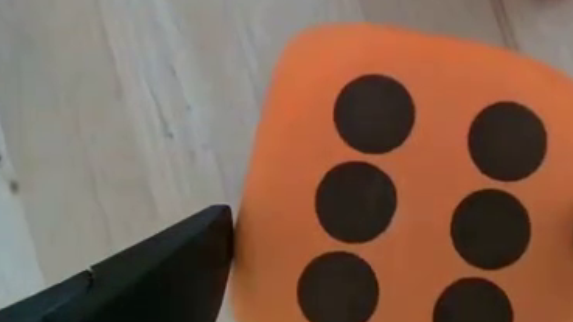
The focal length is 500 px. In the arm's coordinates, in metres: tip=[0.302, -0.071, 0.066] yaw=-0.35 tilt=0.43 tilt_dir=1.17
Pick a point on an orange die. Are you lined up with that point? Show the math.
Orange die: at (412, 280)
Where the gripper would land: (409, 220)
Gap right in the image ≈ -0.001 m
Gap up in the image ≈ -0.011 m
Image right, in the arm's axes = (cos(yaw), sin(yaw)) = (cos(-0.35), sin(-0.35)) = (0.939, -0.343)
Image up, in the arm's axes = (-sin(yaw), cos(yaw)) = (0.343, 0.939)
Move = gap right × image right + gap up × image up = -0.001 × (0.939, -0.343) + (-0.011) × (0.343, 0.939) = (-0.005, -0.010) m
New position = tip + move = (0.302, -0.071) + (-0.005, -0.010) = (0.297, -0.081) m
Distance to move = √((-0.005)² + (-0.010)²) = 0.011 m
Lined up (within 0.02 m)? 0.011 < 0.02, so yes
